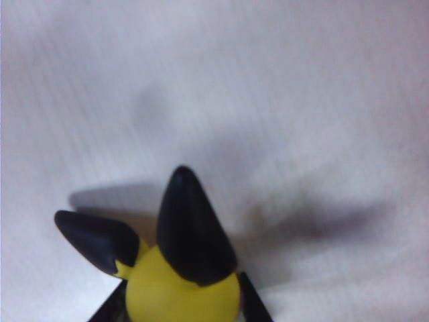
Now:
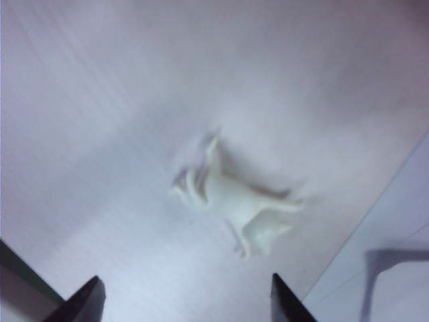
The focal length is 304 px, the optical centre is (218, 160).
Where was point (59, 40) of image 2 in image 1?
out of view
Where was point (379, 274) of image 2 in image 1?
out of view
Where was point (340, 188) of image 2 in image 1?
out of view
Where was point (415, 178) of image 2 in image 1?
out of view
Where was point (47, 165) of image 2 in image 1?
out of view
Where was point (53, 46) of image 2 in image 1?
out of view
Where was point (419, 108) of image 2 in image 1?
out of view
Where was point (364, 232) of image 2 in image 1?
out of view
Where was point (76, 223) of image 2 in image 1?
out of view
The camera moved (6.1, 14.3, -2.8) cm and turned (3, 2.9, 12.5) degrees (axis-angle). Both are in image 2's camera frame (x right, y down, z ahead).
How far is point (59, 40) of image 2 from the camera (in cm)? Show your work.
In image 1: out of view, so can't triangulate
Estimated depth ≈ 14.4 cm
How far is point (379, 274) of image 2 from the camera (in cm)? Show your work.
In image 1: out of view, so can't triangulate
Estimated depth ≈ 16.6 cm
